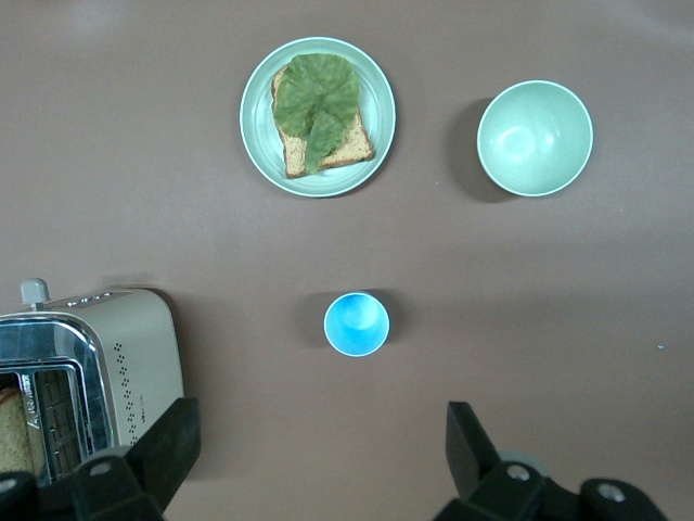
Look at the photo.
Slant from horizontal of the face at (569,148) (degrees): 56
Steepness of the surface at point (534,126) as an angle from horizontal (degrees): 22
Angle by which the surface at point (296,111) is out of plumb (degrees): 82
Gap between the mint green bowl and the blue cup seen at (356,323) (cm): 21
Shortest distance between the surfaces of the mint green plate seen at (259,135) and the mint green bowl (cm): 10
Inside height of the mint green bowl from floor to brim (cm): 4
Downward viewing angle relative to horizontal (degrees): 84
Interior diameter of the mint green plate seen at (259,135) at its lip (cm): 19
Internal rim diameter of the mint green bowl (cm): 12
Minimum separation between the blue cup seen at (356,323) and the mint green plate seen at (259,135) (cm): 13
